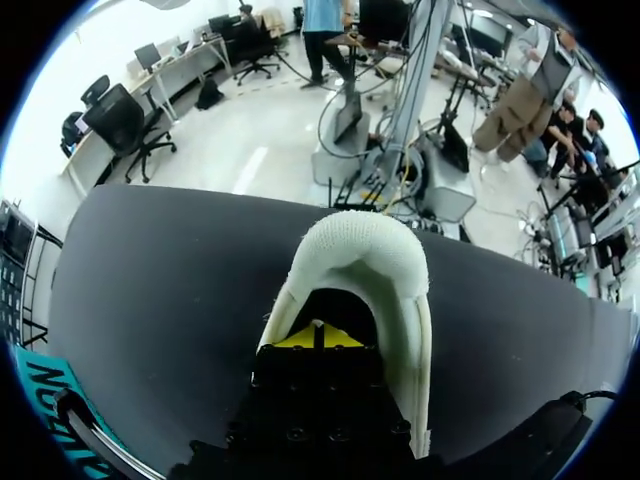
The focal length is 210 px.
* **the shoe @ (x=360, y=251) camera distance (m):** 0.079
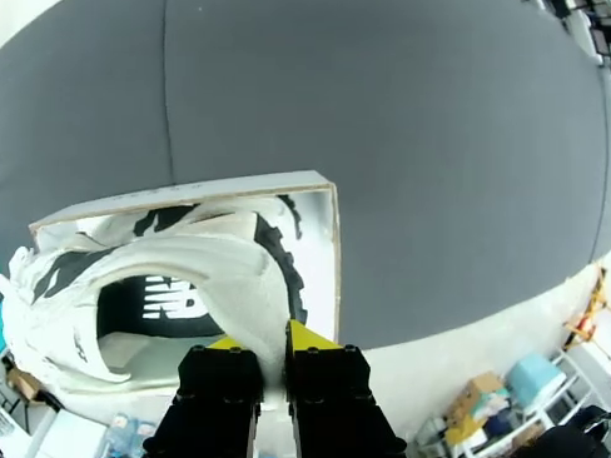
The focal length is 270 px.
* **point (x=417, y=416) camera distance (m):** 1.884
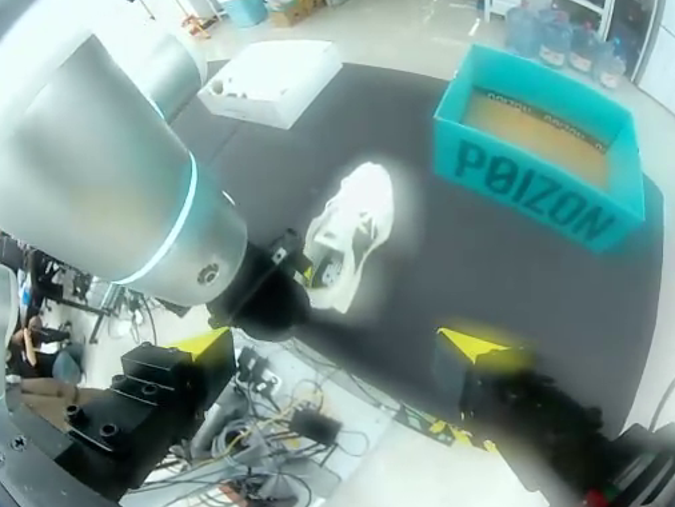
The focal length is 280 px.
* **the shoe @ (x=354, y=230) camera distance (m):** 0.440
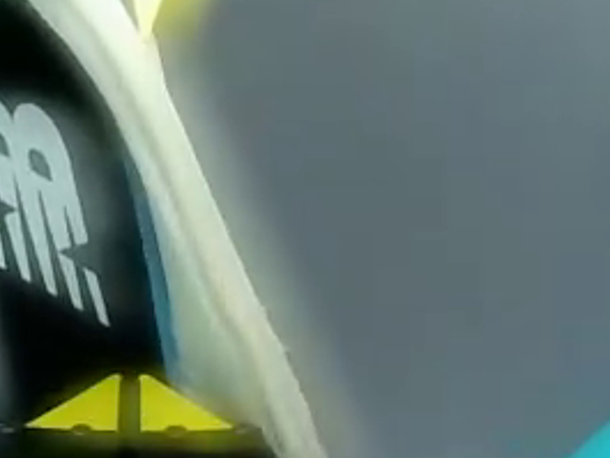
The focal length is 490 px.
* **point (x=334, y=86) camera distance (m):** 0.173
